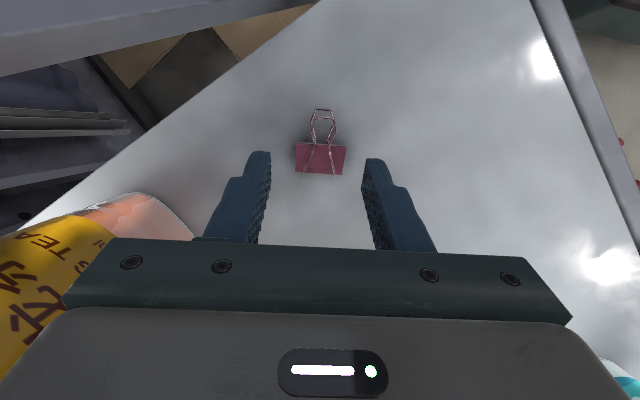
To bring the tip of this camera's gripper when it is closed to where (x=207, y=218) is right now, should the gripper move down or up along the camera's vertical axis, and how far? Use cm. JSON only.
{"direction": "down", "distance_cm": 2.9}

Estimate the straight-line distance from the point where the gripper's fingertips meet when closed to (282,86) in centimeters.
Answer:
6.7

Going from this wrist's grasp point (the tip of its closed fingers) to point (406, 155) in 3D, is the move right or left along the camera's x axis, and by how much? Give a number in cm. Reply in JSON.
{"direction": "right", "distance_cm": 6.1}

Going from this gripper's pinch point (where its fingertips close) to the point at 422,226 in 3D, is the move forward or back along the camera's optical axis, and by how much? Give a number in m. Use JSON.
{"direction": "back", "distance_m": 0.052}

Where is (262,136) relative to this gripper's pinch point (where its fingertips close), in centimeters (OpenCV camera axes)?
(-3.7, -2.6, 3.4)

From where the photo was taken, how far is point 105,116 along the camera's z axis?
0.413 metres

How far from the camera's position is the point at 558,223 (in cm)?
22.1

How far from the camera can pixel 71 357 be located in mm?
50

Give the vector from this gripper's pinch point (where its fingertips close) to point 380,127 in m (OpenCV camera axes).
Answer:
(0.042, -0.033, 0.036)

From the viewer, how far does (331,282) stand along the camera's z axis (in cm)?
6.9

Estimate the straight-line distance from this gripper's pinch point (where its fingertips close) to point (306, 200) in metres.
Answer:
0.049

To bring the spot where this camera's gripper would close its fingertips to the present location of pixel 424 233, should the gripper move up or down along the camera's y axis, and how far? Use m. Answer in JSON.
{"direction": "down", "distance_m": 0.028}

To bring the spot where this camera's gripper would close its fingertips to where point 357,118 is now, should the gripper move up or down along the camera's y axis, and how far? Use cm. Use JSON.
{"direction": "up", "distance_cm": 3.8}

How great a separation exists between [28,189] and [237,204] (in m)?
0.300

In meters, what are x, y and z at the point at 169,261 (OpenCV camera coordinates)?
(-0.036, 0.015, 0.070)

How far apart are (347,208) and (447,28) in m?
0.131

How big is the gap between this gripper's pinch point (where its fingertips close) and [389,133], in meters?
0.067

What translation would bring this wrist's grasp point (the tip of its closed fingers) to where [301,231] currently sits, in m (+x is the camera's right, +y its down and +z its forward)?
(-0.012, 0.039, 0.051)

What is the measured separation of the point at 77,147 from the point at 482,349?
20.07 inches

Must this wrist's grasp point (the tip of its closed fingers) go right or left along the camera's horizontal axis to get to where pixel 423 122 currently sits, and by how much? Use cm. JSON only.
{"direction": "right", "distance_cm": 7.1}
